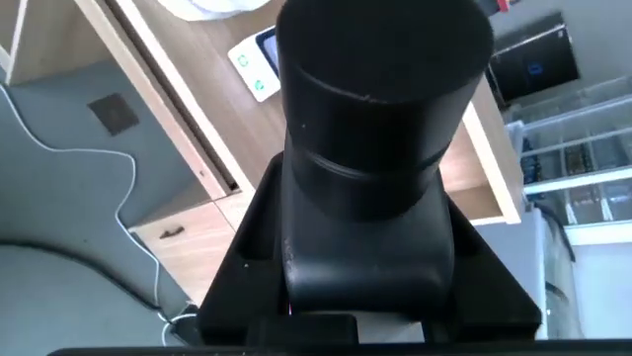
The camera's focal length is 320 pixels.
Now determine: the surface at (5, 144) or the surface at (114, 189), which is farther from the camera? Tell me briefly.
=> That would be the surface at (114, 189).
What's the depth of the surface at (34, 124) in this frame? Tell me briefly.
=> The depth is 89.5cm.
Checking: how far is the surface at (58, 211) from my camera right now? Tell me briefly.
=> 90.9cm.
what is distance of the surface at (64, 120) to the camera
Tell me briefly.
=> Close to 94.6cm.
